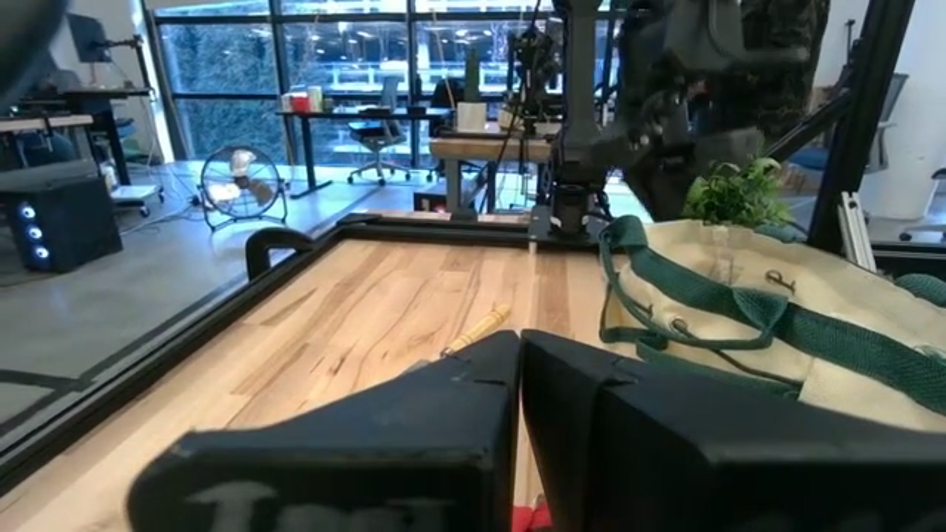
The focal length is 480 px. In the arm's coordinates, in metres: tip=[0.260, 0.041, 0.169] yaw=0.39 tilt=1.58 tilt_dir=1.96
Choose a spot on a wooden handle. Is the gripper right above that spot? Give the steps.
Wooden handle: pixel (497, 316)
Going straight down, the gripper lands: below the picture
Offset right in the picture ≈ 0.011 m
Offset up in the picture ≈ 0.387 m
Picture right, in the arm's axes = (cos(yaw), sin(yaw)) = (cos(0.39), sin(0.39)) = (0.925, 0.380)
Picture up, in the arm's axes = (-sin(yaw), cos(yaw)) = (-0.380, 0.925)
Move = offset right × picture right + offset up × picture up = 0.011 × (0.925, 0.380) + 0.387 × (-0.380, 0.925) = (-0.137, 0.362) m
Goal = tip + move = (0.260, 0.041) + (-0.137, 0.362) = (0.123, 0.403) m
Distance to move = √((-0.137)² + 0.362²) = 0.387 m
Lined up (within 0.02 m)? 0.387 ≥ 0.02, so no
